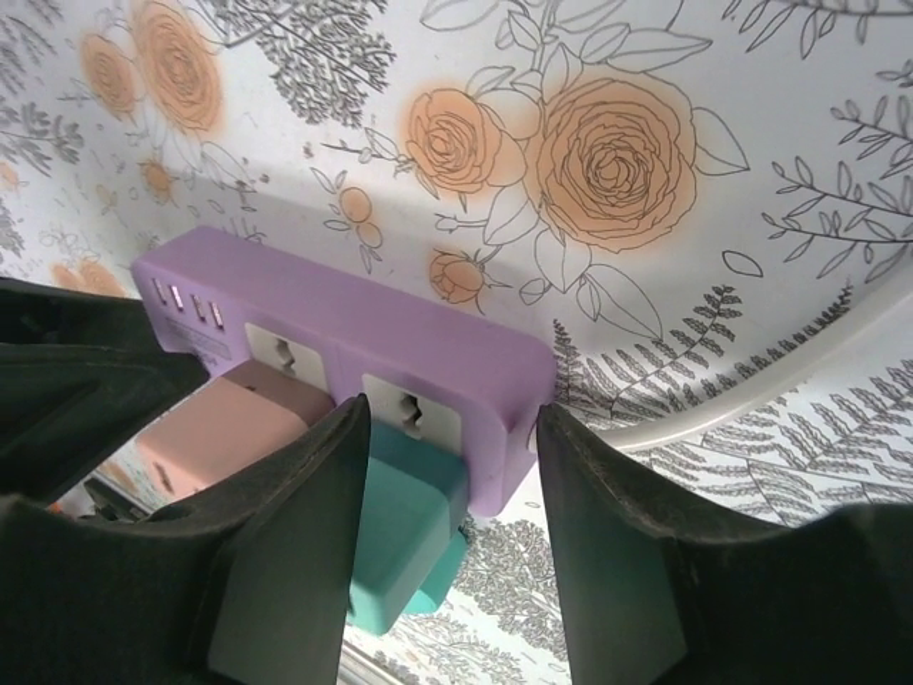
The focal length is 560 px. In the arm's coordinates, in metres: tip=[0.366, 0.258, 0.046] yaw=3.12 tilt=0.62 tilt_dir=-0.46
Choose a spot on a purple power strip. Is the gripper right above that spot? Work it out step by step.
Purple power strip: pixel (490, 371)
Spot straight below the gripper: (452, 412)
Gap right in the picture ≈ 0.005 m
Gap up in the picture ≈ 0.007 m
Picture right, in the arm's axes = (cos(yaw), sin(yaw)) = (cos(3.12), sin(3.12)) = (-1.000, 0.022)
Picture up, in the arm's axes = (-sin(yaw), cos(yaw)) = (-0.022, -1.000)
Move = gap right · picture right + gap up · picture up = 0.005 · (-1.000, 0.022) + 0.007 · (-0.022, -1.000) = (-0.005, -0.007) m
Target = tip + move = (0.366, 0.258) + (-0.005, -0.007) = (0.361, 0.251) m
Distance to move = √((-0.005)² + (-0.007)²) = 0.009 m
Lined up (within 0.02 m)? 0.009 < 0.02, so yes
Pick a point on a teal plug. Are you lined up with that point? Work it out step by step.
Teal plug: pixel (417, 485)
Spot straight below the gripper: (452, 412)
Gap right in the picture ≈ -0.004 m
Gap up in the picture ≈ -0.020 m
Picture right, in the arm's axes = (cos(yaw), sin(yaw)) = (cos(3.12), sin(3.12)) = (-1.000, 0.022)
Picture up, in the arm's axes = (-sin(yaw), cos(yaw)) = (-0.022, -1.000)
Move = gap right · picture right + gap up · picture up = -0.004 · (-1.000, 0.022) + (-0.020) · (-0.022, -1.000) = (0.004, 0.020) m
Target = tip + move = (0.366, 0.258) + (0.004, 0.020) = (0.370, 0.278) m
Distance to move = √(0.004² + 0.020²) = 0.02040 m
Lined up (within 0.02 m)? 0.02040 ≥ 0.02, so no
